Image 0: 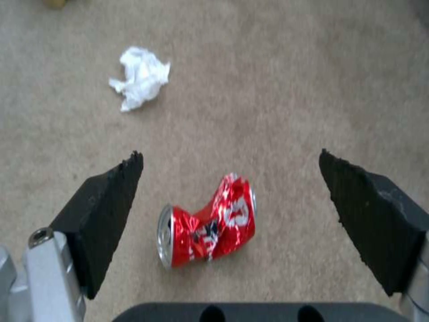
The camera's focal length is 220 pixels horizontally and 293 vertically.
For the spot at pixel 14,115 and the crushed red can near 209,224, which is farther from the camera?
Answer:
spot at pixel 14,115
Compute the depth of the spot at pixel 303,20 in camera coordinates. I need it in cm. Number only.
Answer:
54.7
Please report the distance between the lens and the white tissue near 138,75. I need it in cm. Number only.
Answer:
35.6
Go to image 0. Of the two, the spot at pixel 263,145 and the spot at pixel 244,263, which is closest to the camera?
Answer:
spot at pixel 244,263
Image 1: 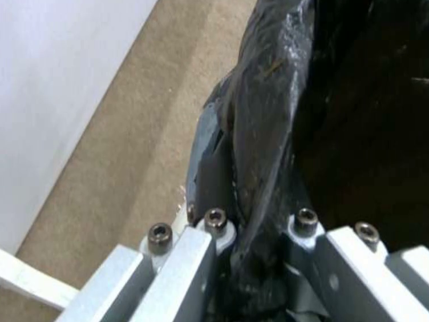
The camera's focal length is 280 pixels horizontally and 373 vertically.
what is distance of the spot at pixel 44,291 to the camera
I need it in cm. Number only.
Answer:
41.2
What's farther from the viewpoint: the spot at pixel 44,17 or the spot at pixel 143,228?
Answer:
spot at pixel 143,228
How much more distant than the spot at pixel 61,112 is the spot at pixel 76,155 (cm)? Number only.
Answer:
8.5
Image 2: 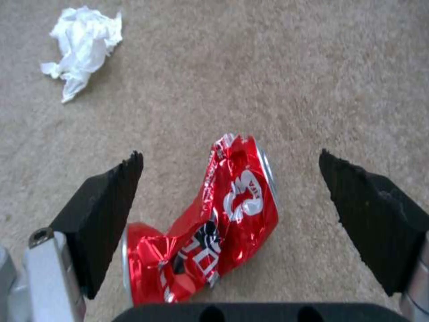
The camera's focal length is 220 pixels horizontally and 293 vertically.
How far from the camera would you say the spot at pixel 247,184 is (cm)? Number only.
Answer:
16.2
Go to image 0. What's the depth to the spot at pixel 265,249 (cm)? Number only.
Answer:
29.9
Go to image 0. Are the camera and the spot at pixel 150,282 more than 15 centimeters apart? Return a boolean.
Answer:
True
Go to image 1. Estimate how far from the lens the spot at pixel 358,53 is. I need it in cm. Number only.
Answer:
16.6
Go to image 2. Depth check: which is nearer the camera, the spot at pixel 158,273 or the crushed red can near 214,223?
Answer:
spot at pixel 158,273
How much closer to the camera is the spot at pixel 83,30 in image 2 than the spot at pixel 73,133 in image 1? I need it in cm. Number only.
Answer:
28.4
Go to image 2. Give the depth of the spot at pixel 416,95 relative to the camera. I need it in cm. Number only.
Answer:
22.8
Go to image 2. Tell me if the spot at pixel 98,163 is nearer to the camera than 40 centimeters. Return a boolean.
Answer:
True
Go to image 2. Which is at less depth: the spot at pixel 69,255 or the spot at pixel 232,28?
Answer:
spot at pixel 69,255
